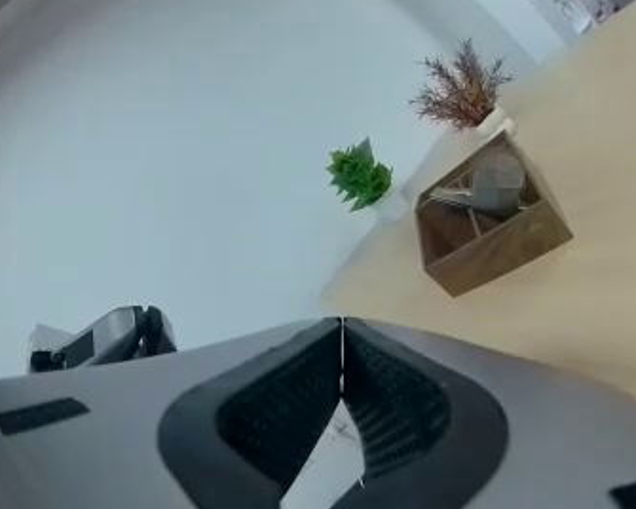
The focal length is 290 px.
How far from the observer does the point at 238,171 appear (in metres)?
0.984

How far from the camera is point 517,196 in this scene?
0.977 ft

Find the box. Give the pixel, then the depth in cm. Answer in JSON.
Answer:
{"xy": [496, 232], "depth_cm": 32.0}

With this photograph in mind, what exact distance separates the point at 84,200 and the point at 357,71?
3.961 feet

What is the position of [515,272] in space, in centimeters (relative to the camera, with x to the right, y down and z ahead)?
(26.4, 3.7, 34.5)

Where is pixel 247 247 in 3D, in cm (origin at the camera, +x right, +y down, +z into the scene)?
(-24.3, -1.9, 100.0)

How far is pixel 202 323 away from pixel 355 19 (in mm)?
1465

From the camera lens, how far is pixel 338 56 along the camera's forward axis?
41.30 inches

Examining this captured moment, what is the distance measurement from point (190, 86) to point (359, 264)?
2.988 ft

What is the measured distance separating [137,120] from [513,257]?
46.81 inches

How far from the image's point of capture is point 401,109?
3.657 feet

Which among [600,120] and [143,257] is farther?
[143,257]

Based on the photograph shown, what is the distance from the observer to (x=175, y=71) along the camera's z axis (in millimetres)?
913

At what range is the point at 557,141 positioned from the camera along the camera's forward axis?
1.302 ft

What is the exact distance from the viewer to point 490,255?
1.136 feet

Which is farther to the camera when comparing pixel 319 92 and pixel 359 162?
pixel 319 92

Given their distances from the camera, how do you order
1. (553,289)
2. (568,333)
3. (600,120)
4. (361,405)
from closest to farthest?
(361,405)
(568,333)
(553,289)
(600,120)

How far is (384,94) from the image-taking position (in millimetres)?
1096
